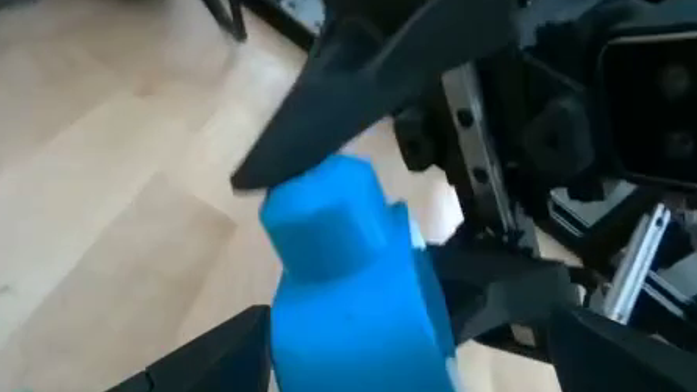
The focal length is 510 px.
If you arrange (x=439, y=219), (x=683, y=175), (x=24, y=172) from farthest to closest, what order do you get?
(x=439, y=219)
(x=24, y=172)
(x=683, y=175)

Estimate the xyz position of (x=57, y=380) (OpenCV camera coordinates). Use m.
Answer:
(-0.096, 0.061, 0.165)

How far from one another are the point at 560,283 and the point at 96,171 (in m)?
0.21

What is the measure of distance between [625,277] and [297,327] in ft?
1.68

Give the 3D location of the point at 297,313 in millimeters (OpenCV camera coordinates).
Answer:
(-10, 23, 97)

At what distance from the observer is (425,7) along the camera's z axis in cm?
12.1

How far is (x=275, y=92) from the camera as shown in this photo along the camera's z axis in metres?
0.41

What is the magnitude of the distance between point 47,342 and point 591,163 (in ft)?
0.62

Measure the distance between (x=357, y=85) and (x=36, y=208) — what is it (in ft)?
0.52

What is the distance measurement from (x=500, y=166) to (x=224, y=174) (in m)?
0.18

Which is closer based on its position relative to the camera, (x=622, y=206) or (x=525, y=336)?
(x=525, y=336)

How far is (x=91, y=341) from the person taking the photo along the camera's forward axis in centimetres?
18.1

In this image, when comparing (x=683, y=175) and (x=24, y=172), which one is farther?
(x=24, y=172)

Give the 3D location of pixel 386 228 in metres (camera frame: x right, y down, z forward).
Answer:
(0.008, 0.007, 0.107)

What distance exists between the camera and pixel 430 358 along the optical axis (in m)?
0.09

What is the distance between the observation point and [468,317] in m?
0.15

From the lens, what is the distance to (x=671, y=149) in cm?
13.9

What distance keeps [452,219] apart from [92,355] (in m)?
0.32

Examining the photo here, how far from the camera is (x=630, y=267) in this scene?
512 millimetres

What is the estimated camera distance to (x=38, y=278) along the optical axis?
0.19 m

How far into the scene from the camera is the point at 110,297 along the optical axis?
7.78 inches

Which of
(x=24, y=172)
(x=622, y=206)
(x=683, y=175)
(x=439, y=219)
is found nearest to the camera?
(x=683, y=175)

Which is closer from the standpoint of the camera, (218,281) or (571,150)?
(571,150)
